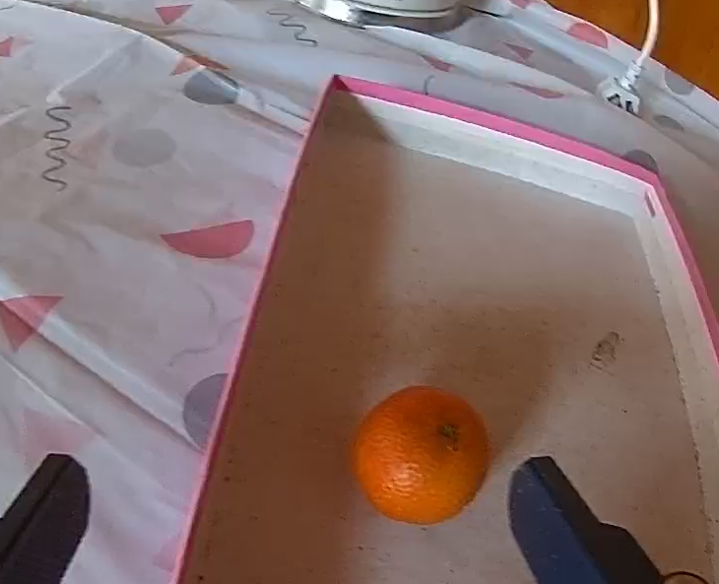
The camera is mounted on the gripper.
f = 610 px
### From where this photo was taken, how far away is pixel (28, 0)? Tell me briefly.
Close to 14.0 in.

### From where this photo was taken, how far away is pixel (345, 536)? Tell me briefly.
Close to 6.5 in.

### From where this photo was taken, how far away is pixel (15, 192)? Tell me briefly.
Close to 8.9 in.

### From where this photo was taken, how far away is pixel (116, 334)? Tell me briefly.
Close to 7.6 in.

